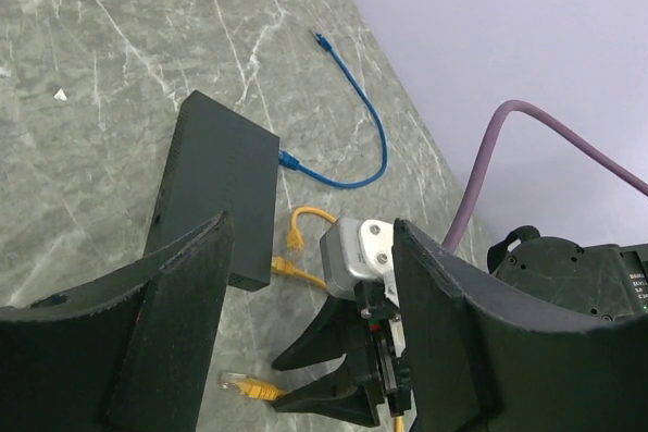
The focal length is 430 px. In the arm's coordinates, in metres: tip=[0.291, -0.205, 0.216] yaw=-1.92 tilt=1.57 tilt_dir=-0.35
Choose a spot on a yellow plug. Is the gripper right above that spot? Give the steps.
Yellow plug: pixel (251, 387)
Where the gripper would land: (100, 351)
Gap right in the picture: about 0.107 m
Gap up in the picture: about -0.006 m
Picture right, in the arm's axes = (cos(yaw), sin(yaw)) = (cos(-1.92), sin(-1.92)) = (-0.342, -0.940)
Picture up, in the arm's axes = (-sin(yaw), cos(yaw)) = (0.940, -0.342)
Move = gap right * picture right + gap up * picture up = 0.107 * (-0.342, -0.940) + (-0.006) * (0.940, -0.342) = (-0.042, -0.099) m
Target = tip + move = (0.291, -0.205) + (-0.042, -0.099) = (0.249, -0.304) m
Length of the move = sqrt((-0.042)^2 + (-0.099)^2) = 0.108 m
Lined up (within 0.02 m)? 0.108 >= 0.02, so no
